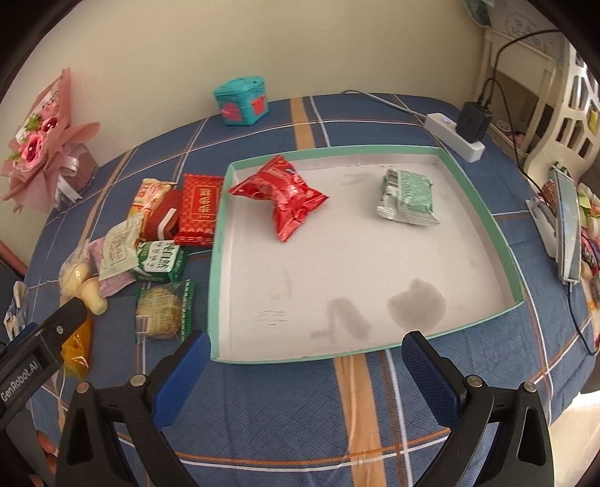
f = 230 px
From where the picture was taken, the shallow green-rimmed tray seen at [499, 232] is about 0.184 metres away.
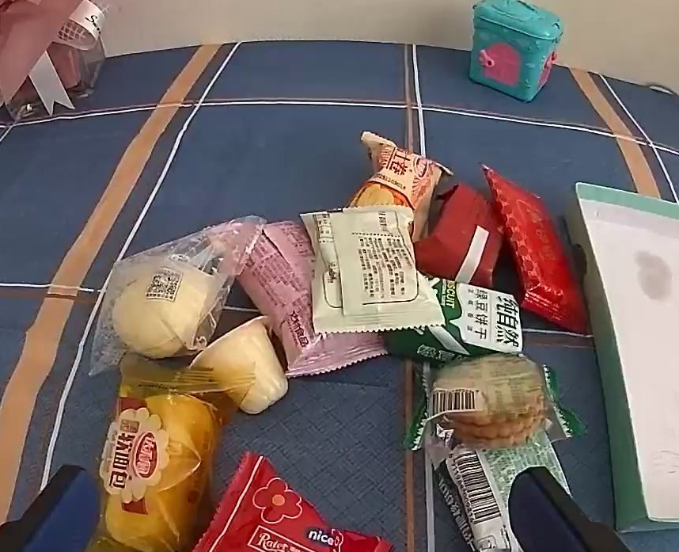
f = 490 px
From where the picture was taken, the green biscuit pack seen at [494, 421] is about 0.196 metres away.
